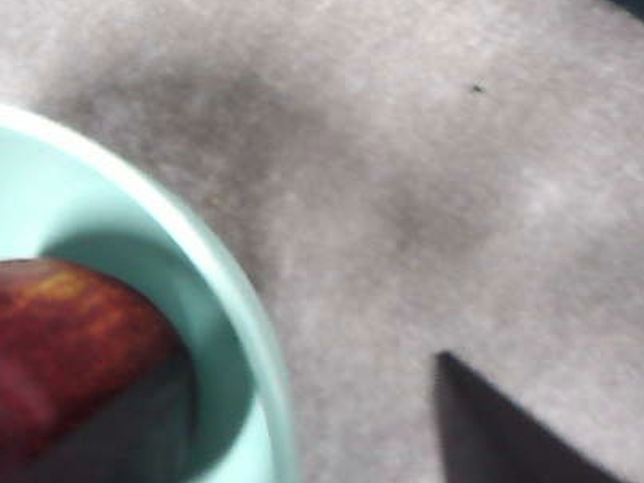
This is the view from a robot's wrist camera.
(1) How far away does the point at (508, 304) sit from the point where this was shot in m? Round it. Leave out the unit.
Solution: 0.15
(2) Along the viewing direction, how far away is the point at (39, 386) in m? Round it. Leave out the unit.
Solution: 0.11
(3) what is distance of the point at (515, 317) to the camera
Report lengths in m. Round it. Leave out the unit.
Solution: 0.15
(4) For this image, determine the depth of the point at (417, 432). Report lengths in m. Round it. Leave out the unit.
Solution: 0.15
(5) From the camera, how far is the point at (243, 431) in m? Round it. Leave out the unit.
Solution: 0.14
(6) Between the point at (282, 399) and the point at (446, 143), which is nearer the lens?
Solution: point at (282, 399)
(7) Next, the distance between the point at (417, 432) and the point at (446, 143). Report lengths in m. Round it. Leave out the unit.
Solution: 0.06
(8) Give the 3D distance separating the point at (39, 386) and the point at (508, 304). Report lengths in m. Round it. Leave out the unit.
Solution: 0.09
